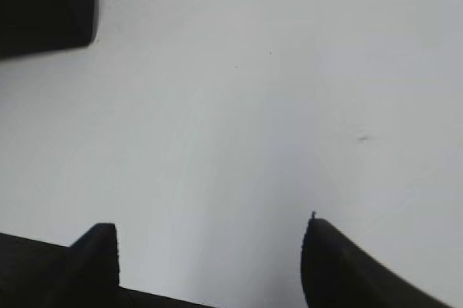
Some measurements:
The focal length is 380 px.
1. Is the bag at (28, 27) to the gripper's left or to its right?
left
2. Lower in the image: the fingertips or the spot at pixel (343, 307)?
the spot at pixel (343, 307)
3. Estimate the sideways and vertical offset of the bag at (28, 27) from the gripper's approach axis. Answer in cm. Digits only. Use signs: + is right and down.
(-17.3, -4.7)
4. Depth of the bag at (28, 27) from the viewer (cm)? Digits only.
37.4
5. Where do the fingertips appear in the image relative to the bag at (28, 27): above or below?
below
